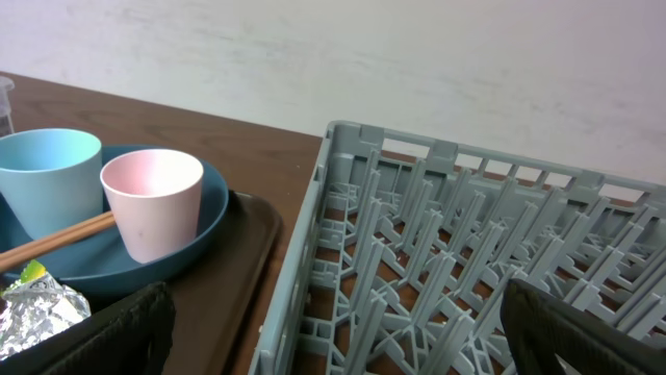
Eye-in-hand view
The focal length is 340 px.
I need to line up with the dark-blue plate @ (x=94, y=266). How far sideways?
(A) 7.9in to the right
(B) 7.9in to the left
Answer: (B)
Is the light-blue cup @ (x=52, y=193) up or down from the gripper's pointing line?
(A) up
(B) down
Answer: (B)
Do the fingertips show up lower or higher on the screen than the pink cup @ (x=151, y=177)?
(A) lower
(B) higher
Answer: (A)
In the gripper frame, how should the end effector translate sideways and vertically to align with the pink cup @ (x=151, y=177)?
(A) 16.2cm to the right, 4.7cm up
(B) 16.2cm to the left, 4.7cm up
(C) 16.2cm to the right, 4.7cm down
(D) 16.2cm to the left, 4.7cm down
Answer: (D)
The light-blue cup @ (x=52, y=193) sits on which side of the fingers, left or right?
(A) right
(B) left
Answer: (B)
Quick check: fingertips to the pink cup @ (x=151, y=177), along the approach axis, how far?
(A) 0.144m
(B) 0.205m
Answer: (B)
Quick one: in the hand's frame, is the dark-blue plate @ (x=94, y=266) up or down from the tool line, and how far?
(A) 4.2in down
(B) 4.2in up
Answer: (A)
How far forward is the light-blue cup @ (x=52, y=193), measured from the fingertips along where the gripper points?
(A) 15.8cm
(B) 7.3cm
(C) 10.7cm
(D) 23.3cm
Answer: (A)
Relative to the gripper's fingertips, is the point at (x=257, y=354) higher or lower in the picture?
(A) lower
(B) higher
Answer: (A)
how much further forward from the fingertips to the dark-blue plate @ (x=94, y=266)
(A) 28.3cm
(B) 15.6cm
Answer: (B)
